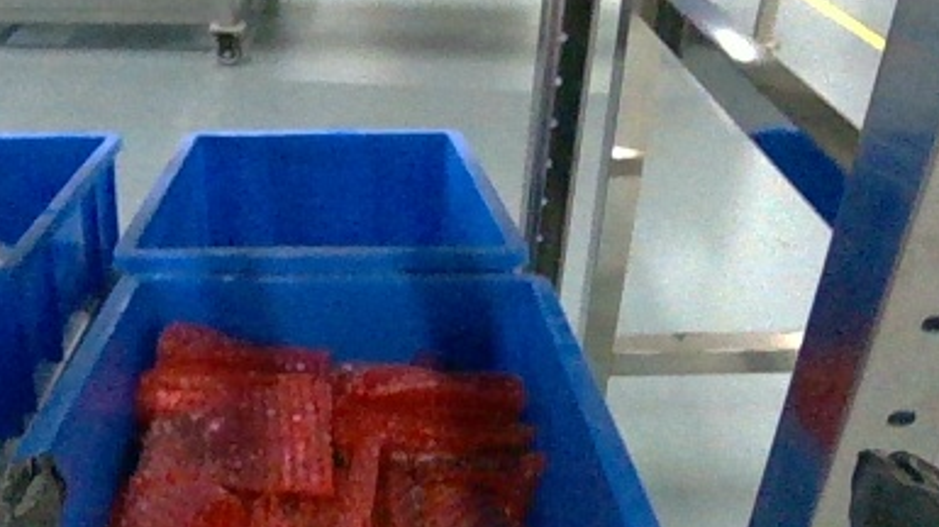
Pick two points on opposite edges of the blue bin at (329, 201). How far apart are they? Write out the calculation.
Actual span ~ 34.3 cm
Edges: (144, 203), (498, 201)
Span in the image = sqrt((498 - 144)**2 + (203 - 201)**2) = 354 px
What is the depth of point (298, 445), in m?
0.679
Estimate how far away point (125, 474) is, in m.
0.706
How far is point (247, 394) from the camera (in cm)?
73.2
